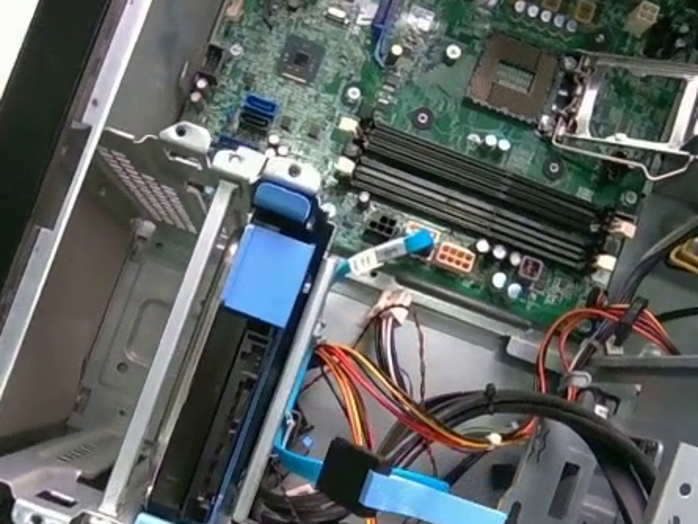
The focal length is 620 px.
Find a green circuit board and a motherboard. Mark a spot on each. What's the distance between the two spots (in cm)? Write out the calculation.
Green circuit board: pixel (447, 7), depth ≈ 33.0 cm
Motherboard: pixel (419, 83), depth ≈ 32.9 cm
Offset across the image ≈ 4.5 cm
Depth offset = 33.0 - 32.9 = 0.1 cm
Distance = sqrt(offset across the image^2 + depth offset^2) = sqrt(4.5^2 + 0.1^2) = 4.5 cm
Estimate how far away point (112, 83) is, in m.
0.18
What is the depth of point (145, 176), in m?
0.23
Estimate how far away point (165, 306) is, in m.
0.34
